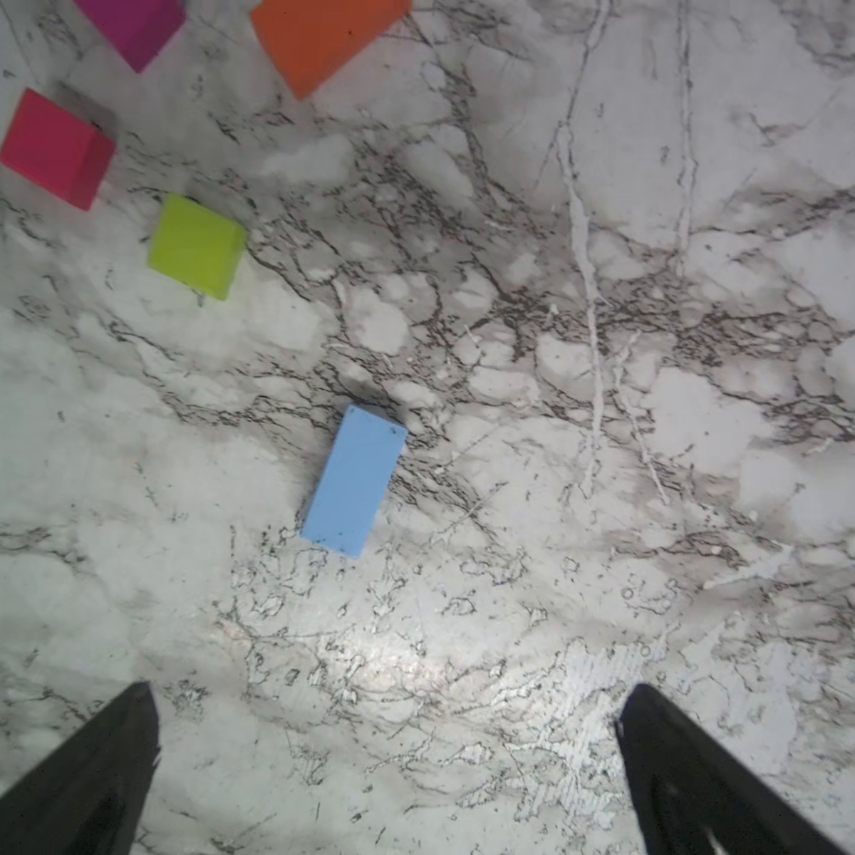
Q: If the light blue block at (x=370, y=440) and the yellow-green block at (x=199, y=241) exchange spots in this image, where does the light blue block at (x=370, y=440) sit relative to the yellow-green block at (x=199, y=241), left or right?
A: left
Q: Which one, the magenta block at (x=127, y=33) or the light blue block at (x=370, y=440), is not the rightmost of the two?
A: the magenta block
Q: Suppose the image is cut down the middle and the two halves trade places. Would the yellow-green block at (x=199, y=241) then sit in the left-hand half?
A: no
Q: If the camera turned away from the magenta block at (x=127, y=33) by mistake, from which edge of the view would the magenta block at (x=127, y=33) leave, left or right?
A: left
